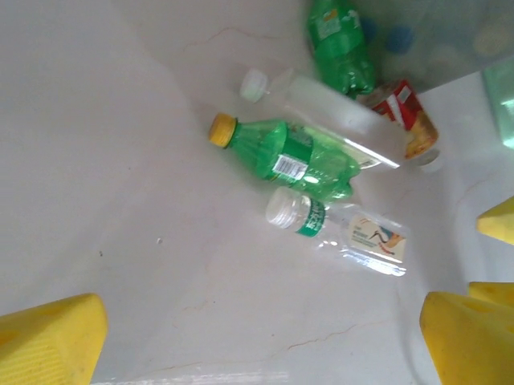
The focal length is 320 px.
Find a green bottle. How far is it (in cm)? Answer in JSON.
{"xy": [275, 148], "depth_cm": 29.2}
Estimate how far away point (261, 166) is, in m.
0.30
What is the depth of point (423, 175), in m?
0.47
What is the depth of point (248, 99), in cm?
32.3
